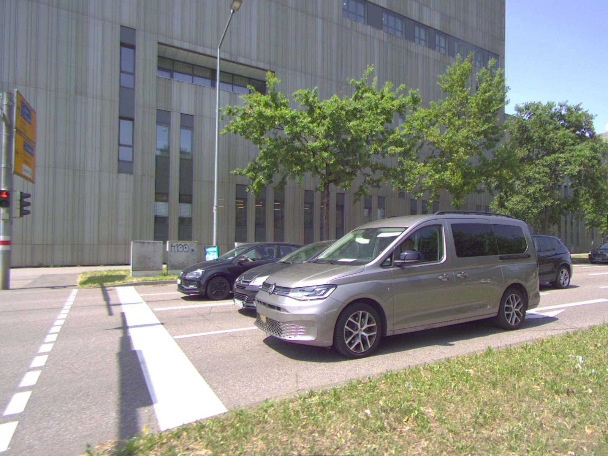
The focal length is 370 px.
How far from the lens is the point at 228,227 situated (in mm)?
23622

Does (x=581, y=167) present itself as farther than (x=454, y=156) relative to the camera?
Yes

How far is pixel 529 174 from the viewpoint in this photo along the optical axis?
2630 centimetres

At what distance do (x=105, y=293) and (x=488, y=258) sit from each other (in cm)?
998

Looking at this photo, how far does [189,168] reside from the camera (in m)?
22.6

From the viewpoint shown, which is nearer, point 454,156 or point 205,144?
point 454,156

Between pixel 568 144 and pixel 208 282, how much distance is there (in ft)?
87.8

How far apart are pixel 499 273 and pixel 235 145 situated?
2048cm

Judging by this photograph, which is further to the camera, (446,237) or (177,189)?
(177,189)

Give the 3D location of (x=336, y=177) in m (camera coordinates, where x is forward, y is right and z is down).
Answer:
(19.36, 1.70, -2.53)

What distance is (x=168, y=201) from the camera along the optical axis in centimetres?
2202

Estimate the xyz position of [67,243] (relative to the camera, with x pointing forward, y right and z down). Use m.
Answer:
(19.73, -12.03, 0.77)

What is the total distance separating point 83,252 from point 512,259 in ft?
67.2

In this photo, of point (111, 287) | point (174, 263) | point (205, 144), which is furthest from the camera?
point (205, 144)

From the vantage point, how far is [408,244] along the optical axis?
574 centimetres

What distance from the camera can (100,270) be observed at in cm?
1639

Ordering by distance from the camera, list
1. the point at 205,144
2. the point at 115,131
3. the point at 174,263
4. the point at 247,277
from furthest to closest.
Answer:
the point at 205,144 > the point at 115,131 > the point at 174,263 > the point at 247,277

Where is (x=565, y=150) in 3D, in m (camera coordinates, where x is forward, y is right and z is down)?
(25.20, 18.19, -5.17)

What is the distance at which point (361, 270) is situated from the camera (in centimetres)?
458

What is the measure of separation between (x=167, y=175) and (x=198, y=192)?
1.93 meters

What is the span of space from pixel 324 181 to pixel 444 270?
14.1 metres

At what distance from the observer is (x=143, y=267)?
591 inches

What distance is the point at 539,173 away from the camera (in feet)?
84.7
